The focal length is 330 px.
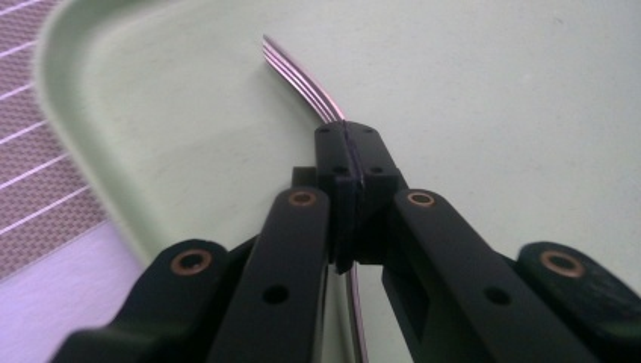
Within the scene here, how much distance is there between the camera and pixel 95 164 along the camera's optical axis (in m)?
0.101

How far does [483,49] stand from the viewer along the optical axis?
5.78 inches

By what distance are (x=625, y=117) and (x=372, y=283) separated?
0.515ft

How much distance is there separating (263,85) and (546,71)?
0.134 metres

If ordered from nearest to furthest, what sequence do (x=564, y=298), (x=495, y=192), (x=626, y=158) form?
(x=564, y=298)
(x=495, y=192)
(x=626, y=158)

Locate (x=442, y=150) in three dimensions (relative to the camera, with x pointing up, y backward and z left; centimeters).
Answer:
(1.3, -13.6, -5.1)

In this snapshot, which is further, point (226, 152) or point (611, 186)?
point (611, 186)

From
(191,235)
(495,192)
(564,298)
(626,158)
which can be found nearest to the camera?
(564,298)

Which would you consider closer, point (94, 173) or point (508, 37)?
point (94, 173)

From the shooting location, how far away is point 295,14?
0.127 metres

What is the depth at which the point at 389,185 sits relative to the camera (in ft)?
0.272

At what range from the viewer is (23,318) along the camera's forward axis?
98 millimetres

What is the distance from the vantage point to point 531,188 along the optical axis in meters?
0.145

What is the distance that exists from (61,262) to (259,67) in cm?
9.2

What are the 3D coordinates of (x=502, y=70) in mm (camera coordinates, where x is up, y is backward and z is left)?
(50, -148, -84)

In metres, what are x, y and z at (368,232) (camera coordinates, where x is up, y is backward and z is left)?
(-0.014, -0.087, -0.013)

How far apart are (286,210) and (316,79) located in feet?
0.228

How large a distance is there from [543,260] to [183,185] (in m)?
0.102

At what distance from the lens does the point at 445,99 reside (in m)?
0.139

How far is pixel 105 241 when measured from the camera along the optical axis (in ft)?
0.349

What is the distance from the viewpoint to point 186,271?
0.199 ft

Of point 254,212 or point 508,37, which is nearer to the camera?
point 254,212

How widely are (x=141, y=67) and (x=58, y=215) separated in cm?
5.5
